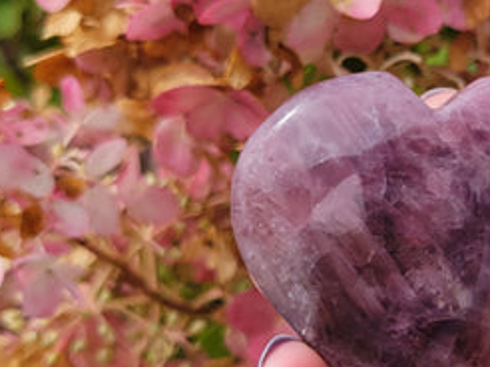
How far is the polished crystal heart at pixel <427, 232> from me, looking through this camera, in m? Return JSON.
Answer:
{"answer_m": 0.296}
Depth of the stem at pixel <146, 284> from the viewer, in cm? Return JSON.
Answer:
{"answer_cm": 33.2}
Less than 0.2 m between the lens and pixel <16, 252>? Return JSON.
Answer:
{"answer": false}
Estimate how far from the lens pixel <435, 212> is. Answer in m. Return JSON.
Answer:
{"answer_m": 0.295}
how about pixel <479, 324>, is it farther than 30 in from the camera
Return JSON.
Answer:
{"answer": false}
